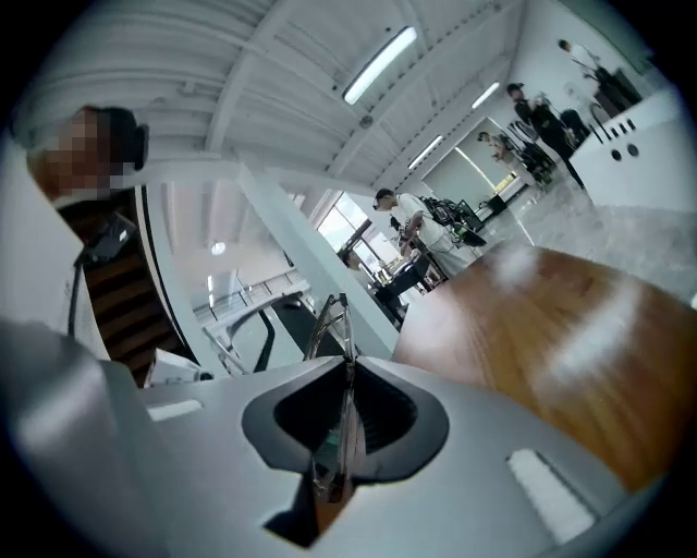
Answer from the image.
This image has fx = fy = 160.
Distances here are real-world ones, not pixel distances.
(1) Point x=290, y=307 and point x=382, y=293: distance?
Solution: around 0.87 metres
(2) Could you tell me how far apart point x=334, y=164 and point x=301, y=313 really are?
Solution: around 2.50 metres
(3) Depth check: which is nearer the camera, point x=382, y=293 or point x=440, y=367?
Solution: point x=440, y=367
(4) From where the camera sits, does point x=257, y=190 lie nearer than point x=266, y=347? Answer yes or no.
Solution: no
(5) So how far away from us is point x=290, y=307 in this picture?
Solution: around 1.26 metres
(6) Next, the distance between point x=266, y=347 and point x=257, y=190.
Solution: around 1.28 metres
